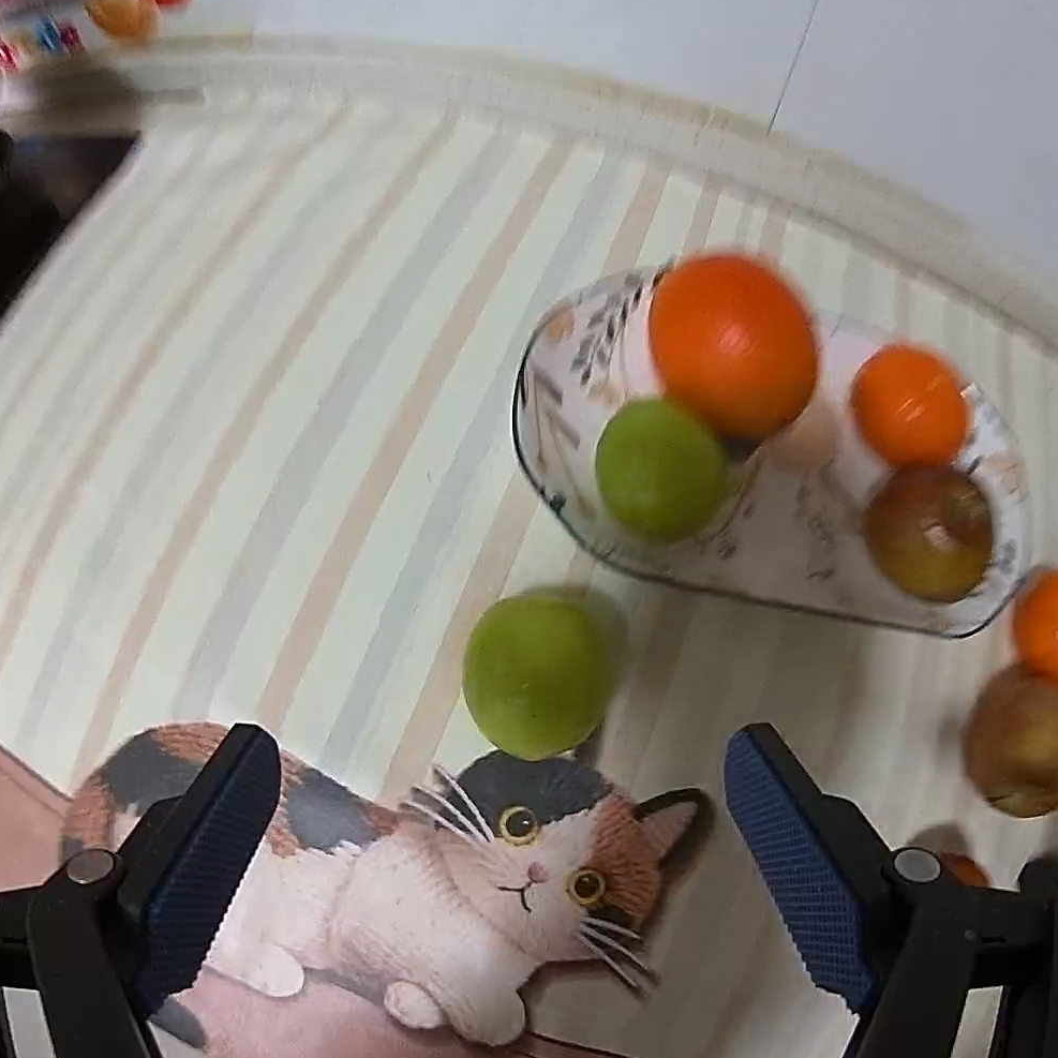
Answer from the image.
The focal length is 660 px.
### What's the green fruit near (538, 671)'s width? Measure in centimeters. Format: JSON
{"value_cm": 5.4}

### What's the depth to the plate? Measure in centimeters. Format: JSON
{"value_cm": 28.2}

